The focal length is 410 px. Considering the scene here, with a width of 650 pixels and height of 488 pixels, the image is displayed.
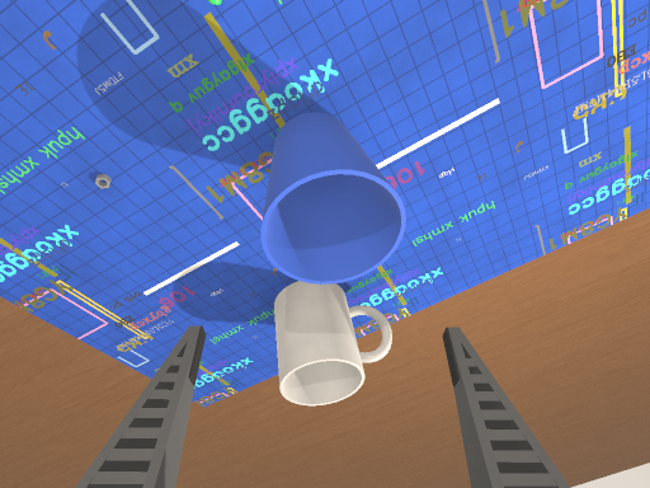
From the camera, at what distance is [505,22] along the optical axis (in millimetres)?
289

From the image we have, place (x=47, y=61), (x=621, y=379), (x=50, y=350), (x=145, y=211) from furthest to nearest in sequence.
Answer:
(x=621, y=379), (x=50, y=350), (x=145, y=211), (x=47, y=61)

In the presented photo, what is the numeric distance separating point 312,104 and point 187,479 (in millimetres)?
2627

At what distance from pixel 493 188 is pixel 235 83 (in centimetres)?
24.9

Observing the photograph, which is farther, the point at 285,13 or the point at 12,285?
the point at 12,285

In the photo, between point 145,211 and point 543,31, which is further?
point 145,211

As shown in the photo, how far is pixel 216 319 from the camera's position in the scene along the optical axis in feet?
1.478

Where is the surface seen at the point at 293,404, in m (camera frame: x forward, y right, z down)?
(1.971, -0.149, 0.769)

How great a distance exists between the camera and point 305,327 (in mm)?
385

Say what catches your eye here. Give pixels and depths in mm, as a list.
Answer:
- cup (328, 209): 326 mm
- mug (320, 338): 373 mm
- nut (104, 178): 317 mm

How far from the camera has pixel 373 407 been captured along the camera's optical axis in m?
2.107

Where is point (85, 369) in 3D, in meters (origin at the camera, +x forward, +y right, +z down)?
(1.564, -0.910, 0.475)

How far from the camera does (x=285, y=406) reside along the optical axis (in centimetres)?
196.6

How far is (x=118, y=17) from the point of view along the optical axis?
9.98 inches

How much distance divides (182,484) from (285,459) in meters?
0.621

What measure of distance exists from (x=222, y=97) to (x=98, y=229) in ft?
0.534

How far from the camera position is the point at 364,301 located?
0.468 meters

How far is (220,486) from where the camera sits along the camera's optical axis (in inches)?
97.77
